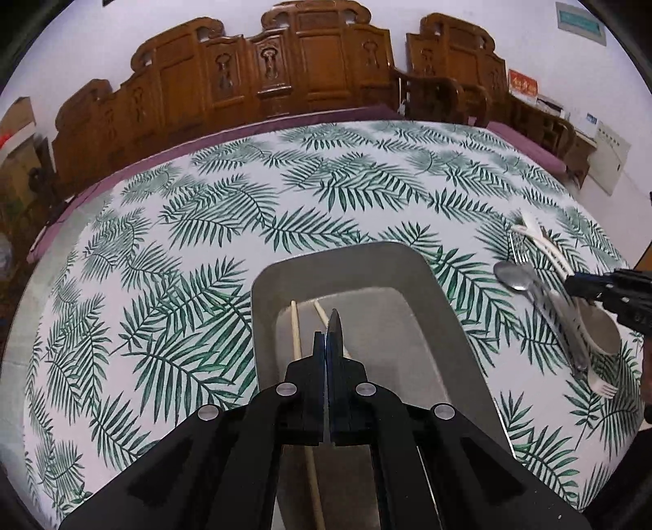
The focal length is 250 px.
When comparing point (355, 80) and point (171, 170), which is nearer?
point (171, 170)

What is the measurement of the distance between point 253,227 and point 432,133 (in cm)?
48.9

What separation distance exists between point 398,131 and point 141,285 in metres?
0.57

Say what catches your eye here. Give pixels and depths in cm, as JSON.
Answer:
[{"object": "thin metal spoon", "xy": [515, 276], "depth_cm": 21.5}, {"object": "grey metal tray", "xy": [440, 322], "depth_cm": 15.9}]

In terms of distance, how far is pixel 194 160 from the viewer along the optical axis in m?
0.47

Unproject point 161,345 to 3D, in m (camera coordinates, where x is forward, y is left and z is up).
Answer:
(0.194, 0.156, -0.065)

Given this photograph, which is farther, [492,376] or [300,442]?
[492,376]

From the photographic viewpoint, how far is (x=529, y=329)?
178 millimetres

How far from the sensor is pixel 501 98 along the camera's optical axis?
0.94 m

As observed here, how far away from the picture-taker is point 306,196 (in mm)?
322

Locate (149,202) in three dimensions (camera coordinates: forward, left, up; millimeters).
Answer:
(375, 335, 142)

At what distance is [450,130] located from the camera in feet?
1.69

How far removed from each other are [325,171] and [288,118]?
825 millimetres

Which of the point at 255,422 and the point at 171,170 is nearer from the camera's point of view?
the point at 255,422

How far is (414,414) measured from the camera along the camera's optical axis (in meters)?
0.07

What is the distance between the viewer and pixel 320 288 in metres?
0.20

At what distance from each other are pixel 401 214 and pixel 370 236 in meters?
0.06

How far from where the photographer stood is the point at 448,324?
148 mm
